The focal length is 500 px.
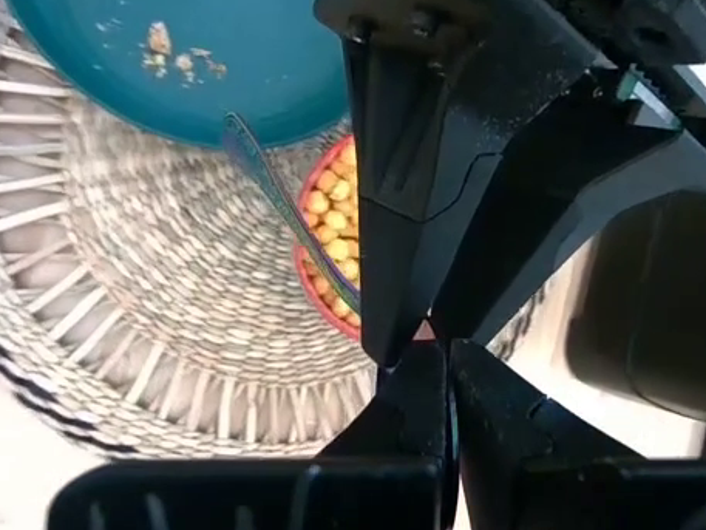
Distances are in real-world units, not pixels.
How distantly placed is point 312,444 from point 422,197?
25.1cm

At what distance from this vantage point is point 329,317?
254mm

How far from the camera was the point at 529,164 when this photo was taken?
0.12m

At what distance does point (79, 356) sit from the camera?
0.895 ft

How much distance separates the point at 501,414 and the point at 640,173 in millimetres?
72

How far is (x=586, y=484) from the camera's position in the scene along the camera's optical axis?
0.04 metres

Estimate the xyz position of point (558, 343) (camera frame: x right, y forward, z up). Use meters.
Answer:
(0.158, 0.368, -0.060)

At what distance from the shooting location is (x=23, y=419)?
268 millimetres

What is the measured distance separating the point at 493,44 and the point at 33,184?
10.36 inches

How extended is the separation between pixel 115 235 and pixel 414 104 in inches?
8.94

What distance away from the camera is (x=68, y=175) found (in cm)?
27.2

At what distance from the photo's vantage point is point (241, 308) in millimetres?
297

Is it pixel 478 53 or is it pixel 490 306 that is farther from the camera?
pixel 490 306

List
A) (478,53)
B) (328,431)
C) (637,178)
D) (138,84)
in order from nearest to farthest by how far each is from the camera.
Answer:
(478,53) < (637,178) < (138,84) < (328,431)

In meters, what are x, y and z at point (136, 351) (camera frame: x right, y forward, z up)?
(-0.115, 0.281, -0.047)

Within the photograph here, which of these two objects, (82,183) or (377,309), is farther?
(82,183)

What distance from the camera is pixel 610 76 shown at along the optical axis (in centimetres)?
11.0

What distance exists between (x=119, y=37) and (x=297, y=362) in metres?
0.20

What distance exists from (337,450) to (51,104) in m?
0.28

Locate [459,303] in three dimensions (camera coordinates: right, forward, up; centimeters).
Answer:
(2.7, 12.3, -1.0)

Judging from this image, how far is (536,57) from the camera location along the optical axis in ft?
0.26

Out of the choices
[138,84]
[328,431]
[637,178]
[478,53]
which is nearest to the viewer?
[478,53]
